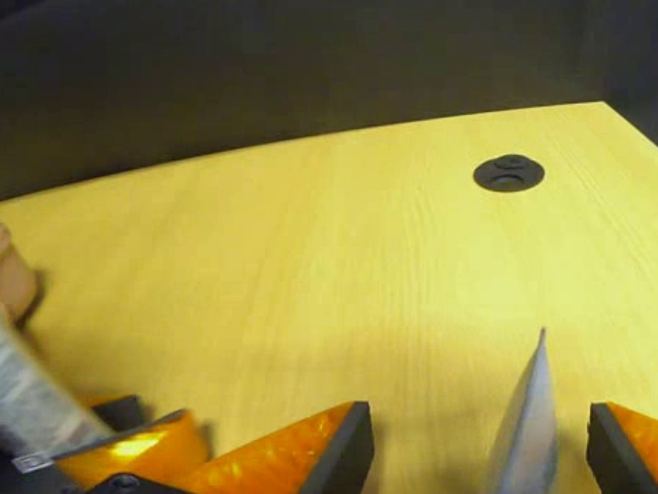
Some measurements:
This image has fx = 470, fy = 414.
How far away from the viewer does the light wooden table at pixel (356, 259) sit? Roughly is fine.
29 centimeters
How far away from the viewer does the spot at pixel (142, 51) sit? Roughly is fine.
39 centimeters
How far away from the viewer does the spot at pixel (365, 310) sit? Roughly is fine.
25 centimeters
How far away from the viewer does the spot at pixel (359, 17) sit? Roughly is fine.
36 centimeters
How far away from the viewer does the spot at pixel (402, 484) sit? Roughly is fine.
16 centimeters
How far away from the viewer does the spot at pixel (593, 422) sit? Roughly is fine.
12 centimeters
